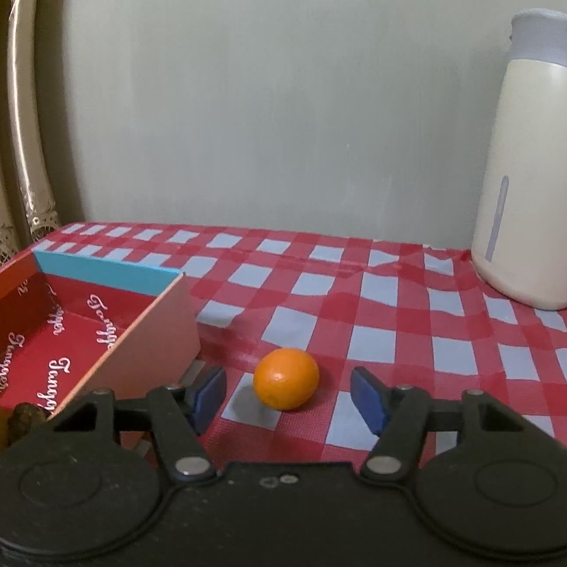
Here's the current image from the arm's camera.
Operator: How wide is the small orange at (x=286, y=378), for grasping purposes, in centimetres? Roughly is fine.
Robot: roughly 3 centimetres
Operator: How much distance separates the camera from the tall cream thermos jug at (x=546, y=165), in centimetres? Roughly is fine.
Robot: roughly 17 centimetres
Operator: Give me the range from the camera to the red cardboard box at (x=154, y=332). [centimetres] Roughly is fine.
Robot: roughly 15 centimetres
